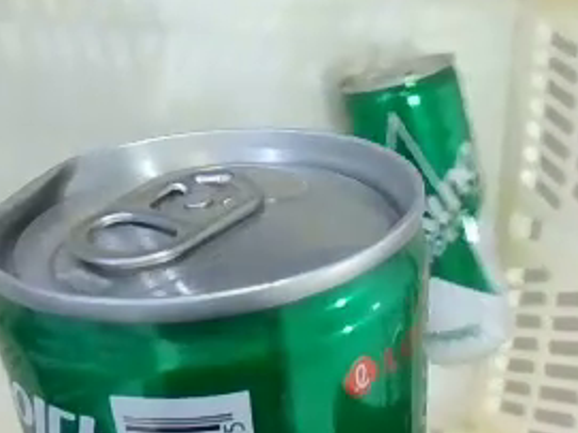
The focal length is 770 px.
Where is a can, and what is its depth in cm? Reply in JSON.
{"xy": [207, 295], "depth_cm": 8.4}
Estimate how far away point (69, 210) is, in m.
0.114
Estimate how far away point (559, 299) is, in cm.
32.8
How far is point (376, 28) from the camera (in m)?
0.339
